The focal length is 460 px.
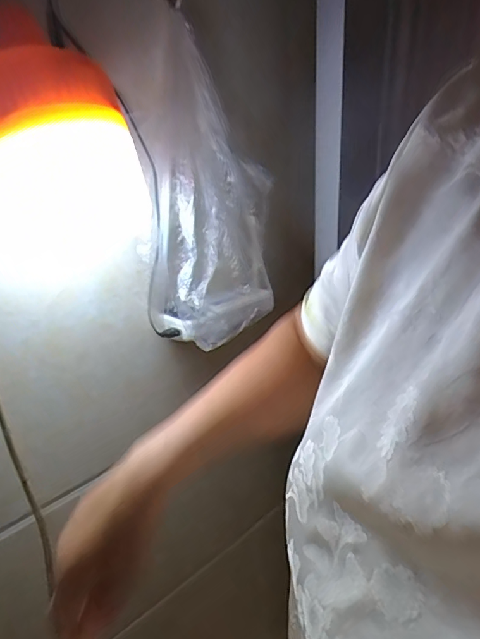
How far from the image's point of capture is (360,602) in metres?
0.18

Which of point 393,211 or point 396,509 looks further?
point 393,211

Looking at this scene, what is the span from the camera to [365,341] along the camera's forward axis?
23.4cm

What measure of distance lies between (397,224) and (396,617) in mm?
167

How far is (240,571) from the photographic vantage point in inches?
32.82

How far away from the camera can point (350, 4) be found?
48.0 cm

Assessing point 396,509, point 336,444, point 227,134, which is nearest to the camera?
point 396,509

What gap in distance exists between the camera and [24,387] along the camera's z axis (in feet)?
1.55

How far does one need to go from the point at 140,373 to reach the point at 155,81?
31.7cm

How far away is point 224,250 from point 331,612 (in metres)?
0.40

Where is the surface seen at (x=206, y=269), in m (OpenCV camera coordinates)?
(-0.037, -0.054, 0.500)

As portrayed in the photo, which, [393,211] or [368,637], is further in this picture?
[393,211]

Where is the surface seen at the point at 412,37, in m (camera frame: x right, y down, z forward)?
(0.195, -0.319, 0.535)

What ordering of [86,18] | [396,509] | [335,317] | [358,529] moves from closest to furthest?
[396,509]
[358,529]
[335,317]
[86,18]

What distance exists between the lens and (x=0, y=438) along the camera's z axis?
18.37 inches

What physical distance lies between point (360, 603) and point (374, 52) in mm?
538

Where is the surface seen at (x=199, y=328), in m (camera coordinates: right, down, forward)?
(-0.045, 0.011, 0.503)

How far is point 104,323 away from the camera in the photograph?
0.51 m

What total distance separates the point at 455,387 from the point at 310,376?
218 mm

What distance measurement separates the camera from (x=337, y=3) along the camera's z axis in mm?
478

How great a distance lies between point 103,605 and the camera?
0.32 m

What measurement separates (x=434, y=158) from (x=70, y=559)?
0.32 m

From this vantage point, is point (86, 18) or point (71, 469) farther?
point (71, 469)
